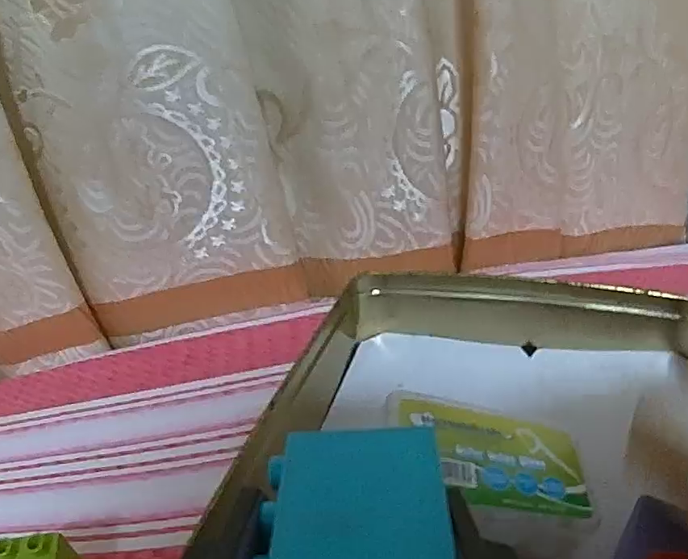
Tell me the distance from the viewpoint to pixel [581, 166]. Round it. about 0.35 m
In terms of distance to the camera, which is greater: pixel [561, 265] or pixel [111, 14]? pixel [561, 265]
What is the distance between the camera and pixel [523, 535]? Round it. about 0.14 m
Pixel [602, 346]: less than 0.1 m from camera? no
is pixel [662, 39] closer than 0.2 m to the camera no
